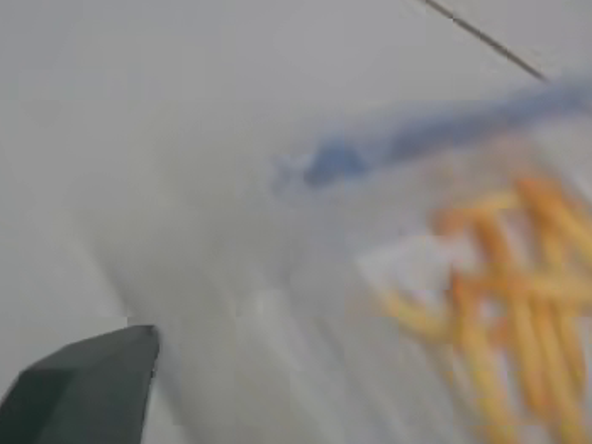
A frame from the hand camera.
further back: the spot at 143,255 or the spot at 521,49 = spot at 521,49
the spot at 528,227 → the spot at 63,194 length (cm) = 16.3
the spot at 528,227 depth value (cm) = 25.0
